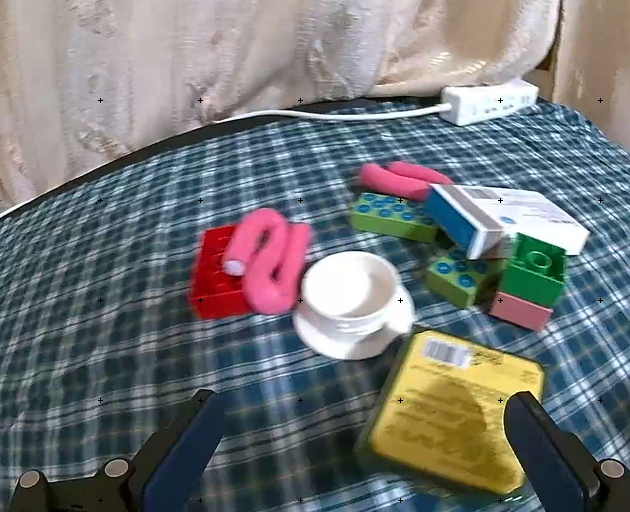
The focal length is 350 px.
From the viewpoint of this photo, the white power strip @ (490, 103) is 387 millimeters away.
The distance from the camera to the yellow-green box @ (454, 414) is 115 millimeters.
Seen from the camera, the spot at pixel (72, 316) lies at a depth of 223 millimeters.
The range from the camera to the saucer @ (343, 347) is 175 millimeters.
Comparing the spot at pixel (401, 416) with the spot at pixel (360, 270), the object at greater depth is the spot at pixel (360, 270).
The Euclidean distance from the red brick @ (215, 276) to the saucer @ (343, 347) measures 84 millimeters.
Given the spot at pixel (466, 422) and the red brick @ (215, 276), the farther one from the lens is the red brick @ (215, 276).
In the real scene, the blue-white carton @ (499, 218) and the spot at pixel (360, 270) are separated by 90 millimeters, point to point.
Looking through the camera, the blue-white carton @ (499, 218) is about 190 millimeters away.
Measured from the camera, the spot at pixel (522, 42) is 311 millimeters away.
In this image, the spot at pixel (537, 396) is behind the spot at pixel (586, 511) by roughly 72 millimeters.
